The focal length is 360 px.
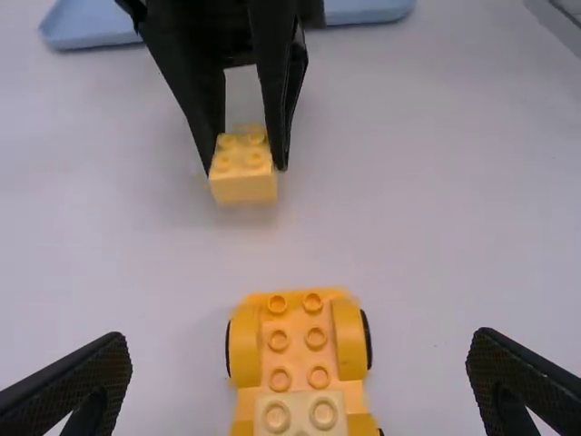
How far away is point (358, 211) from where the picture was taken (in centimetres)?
22.0

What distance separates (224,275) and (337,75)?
8.03 inches

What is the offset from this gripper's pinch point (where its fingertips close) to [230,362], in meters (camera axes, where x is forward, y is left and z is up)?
(0.050, 0.028, -0.024)

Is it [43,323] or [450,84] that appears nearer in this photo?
[43,323]

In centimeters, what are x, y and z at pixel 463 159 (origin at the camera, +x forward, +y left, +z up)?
(24.1, -11.3, 4.2)

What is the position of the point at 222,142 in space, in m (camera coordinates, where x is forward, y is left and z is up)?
(0.188, 0.040, 0.042)

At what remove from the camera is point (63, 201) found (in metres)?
0.235

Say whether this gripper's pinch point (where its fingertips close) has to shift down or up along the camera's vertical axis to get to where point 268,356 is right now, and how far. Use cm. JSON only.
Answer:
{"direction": "down", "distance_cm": 2.3}

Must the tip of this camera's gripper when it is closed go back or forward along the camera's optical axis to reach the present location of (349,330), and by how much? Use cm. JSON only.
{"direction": "forward", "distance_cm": 5.2}

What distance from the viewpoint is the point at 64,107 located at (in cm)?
29.6

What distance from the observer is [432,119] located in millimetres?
267

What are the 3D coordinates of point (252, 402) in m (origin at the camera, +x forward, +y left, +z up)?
(0.141, 0.018, -0.072)

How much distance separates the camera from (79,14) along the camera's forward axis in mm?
388

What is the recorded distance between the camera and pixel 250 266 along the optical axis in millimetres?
200

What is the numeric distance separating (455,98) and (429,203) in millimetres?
115

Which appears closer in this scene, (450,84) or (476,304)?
(476,304)

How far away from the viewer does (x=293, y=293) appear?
16.8cm

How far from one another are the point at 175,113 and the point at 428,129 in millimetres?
198

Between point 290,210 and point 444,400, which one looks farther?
point 290,210

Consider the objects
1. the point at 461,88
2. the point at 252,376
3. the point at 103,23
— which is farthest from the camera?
the point at 103,23

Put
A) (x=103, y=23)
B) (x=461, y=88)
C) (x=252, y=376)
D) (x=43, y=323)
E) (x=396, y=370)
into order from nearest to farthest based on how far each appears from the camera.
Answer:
(x=252, y=376), (x=396, y=370), (x=43, y=323), (x=461, y=88), (x=103, y=23)

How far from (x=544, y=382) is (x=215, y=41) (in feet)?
0.685

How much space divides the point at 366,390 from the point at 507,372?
0.095m

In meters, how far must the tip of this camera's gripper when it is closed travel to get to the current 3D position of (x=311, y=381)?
0.056

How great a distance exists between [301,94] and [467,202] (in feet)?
0.509

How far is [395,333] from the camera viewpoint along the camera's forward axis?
0.573 feet

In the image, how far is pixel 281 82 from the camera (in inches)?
6.56
